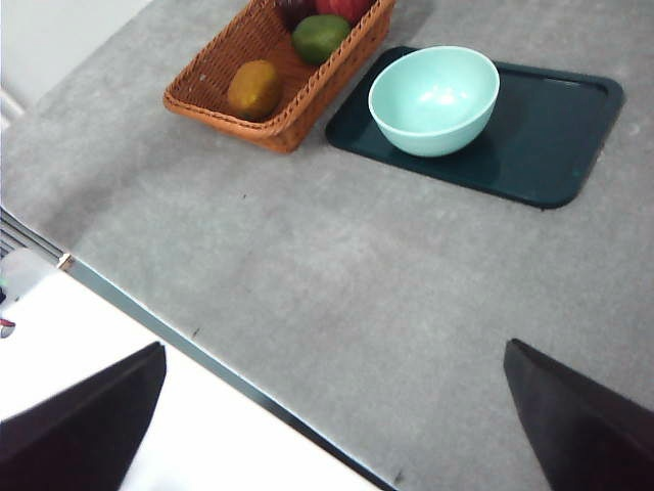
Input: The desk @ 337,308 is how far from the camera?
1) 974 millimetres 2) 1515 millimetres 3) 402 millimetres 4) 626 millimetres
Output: 3
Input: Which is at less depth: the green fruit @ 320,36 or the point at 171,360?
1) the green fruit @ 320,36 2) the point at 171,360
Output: 2
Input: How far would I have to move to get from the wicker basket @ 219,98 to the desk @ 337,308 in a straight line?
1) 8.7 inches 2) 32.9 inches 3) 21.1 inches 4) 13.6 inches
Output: 4
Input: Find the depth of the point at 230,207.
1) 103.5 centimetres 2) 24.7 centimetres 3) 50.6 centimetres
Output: 3
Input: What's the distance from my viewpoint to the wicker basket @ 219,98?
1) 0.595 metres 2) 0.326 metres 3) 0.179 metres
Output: 1
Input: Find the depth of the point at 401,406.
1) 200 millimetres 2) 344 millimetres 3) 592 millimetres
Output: 2
